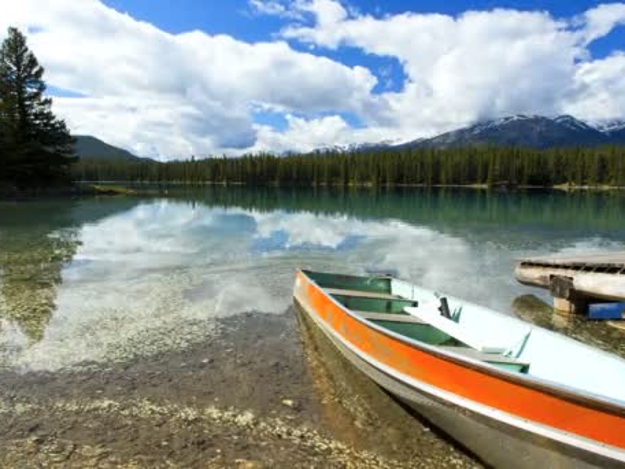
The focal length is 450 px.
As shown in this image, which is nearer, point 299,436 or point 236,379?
point 299,436

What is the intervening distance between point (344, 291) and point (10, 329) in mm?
7605

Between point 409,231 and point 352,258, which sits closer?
point 352,258

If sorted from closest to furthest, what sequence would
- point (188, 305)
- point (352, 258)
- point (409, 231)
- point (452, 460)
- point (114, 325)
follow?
point (452, 460)
point (114, 325)
point (188, 305)
point (352, 258)
point (409, 231)

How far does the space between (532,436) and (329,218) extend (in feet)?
108

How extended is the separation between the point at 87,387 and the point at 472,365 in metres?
5.80

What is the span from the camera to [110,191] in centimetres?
7055

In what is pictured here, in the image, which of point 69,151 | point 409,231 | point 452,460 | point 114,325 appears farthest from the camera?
point 69,151

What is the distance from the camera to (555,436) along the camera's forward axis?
15.2 feet

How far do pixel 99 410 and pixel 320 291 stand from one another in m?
5.16

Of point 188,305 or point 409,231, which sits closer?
point 188,305

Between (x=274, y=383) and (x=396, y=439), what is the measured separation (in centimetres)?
231

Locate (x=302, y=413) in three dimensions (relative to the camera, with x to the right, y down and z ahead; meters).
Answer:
(-0.16, 2.62, 6.61)

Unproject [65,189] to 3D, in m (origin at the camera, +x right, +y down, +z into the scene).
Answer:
(-31.21, -5.61, 55.52)

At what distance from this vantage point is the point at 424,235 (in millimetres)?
27330

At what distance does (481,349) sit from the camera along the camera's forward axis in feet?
23.7

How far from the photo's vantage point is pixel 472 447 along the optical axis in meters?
5.71

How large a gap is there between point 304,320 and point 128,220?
88.2 feet

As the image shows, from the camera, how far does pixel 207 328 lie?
1020 centimetres

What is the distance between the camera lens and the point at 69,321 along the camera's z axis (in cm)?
1031

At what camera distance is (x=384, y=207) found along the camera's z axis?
168ft

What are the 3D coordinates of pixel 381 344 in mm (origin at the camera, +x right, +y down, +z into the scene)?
(1062, 1706, 7049)

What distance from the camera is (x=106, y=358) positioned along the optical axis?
27.1ft
